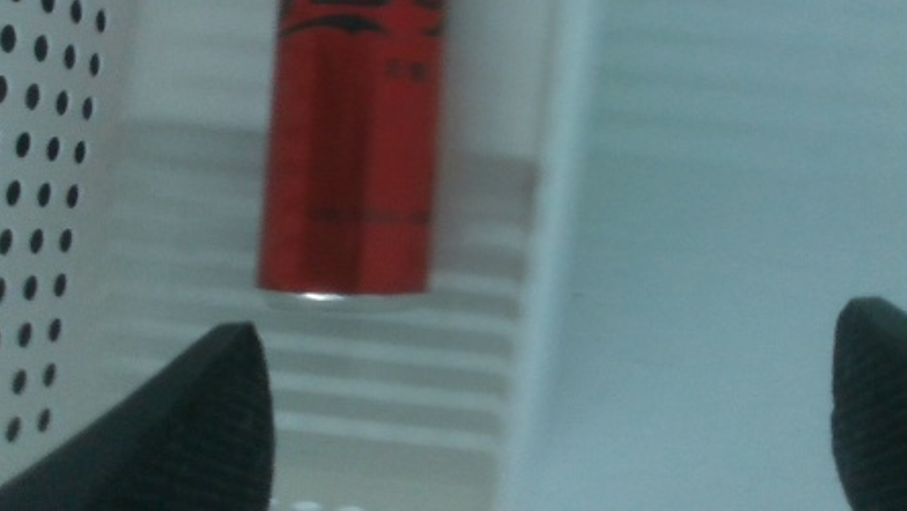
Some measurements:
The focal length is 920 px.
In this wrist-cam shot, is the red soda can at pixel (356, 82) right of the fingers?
No
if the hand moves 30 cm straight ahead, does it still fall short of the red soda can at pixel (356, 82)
No
